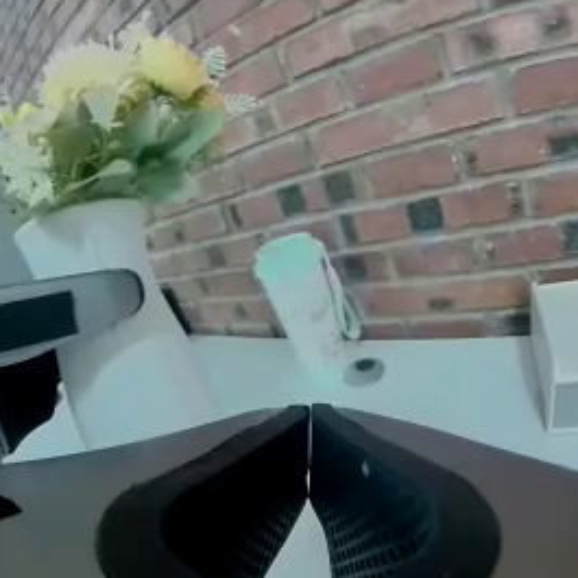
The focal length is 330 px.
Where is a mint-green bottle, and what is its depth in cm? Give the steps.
Position in the image: (302, 295)
Edges: (279, 324), (343, 292)
Span in pixels = sqrt((343 - 279)^2 + (324 - 292)^2) = 72 px
Real span ≈ 9.5 cm
Depth = focal length * real span / span in pixels = 330 * 9.5 / 72 = 43.5 cm
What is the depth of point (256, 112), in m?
0.434
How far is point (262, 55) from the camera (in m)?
0.396
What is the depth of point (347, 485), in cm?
8.0
